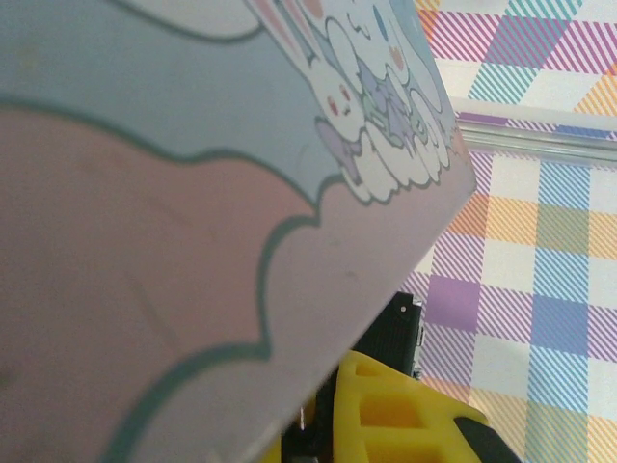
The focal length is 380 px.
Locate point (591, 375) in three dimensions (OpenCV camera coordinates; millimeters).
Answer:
(477, 236, 619)

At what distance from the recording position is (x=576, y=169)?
28.74 inches

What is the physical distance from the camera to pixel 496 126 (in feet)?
2.43

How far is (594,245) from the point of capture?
682 millimetres

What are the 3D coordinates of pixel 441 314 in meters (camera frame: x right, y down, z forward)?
(0.245, 0.146, 0.670)

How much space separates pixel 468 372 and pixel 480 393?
0.04 m

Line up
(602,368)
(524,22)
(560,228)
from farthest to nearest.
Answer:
(560,228)
(602,368)
(524,22)

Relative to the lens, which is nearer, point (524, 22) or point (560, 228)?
point (524, 22)

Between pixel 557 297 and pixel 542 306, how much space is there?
0.107 ft

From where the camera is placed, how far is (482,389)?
2.056 ft

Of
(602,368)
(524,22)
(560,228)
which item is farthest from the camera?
(560,228)

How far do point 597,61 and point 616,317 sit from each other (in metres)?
0.42

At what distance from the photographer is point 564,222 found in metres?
0.70

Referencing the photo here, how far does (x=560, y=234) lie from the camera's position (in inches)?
27.34

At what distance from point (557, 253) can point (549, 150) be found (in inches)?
7.88

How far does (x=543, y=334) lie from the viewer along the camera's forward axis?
0.65 metres

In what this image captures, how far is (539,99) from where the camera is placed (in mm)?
657

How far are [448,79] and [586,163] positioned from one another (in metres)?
0.33

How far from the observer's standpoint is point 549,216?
0.71 meters

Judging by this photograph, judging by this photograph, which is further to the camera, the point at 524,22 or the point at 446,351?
the point at 446,351

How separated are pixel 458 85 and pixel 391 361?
0.49m

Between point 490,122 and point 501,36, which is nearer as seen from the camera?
point 501,36

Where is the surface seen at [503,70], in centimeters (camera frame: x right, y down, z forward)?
(32.8, -26.4, 61.2)
